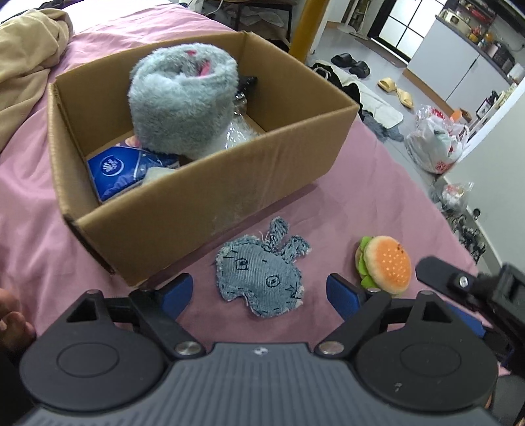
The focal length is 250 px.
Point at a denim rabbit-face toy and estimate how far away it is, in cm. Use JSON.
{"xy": [261, 277], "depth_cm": 15.9}
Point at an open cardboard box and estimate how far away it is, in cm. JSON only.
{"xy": [210, 197], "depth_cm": 12.1}
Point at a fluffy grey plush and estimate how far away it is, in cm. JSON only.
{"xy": [182, 98], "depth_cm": 12.5}
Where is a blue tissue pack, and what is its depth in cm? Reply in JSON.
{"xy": [121, 170], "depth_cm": 16.4}
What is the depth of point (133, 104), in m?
0.131
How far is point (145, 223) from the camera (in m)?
0.100
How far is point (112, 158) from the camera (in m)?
0.167
